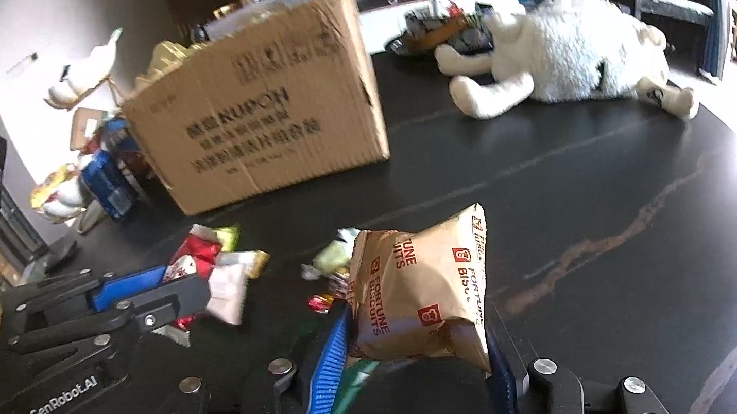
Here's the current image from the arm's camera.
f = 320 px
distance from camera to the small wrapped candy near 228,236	10 inches
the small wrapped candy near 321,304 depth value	8 inches
